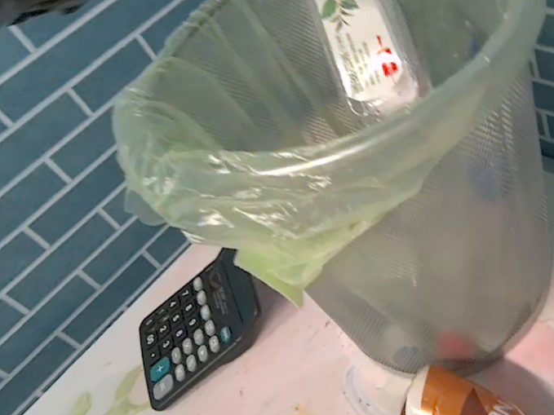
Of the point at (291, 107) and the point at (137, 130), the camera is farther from the point at (291, 107).
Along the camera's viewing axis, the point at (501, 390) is 0.439 metres out.
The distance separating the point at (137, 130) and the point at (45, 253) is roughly 0.425 metres.
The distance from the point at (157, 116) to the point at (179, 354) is 0.318 metres.
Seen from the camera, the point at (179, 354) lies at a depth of 0.623 metres.
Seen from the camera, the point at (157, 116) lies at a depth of 0.371 metres.
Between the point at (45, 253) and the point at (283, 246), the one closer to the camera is the point at (283, 246).
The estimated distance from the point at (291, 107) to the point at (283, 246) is 0.225 metres.
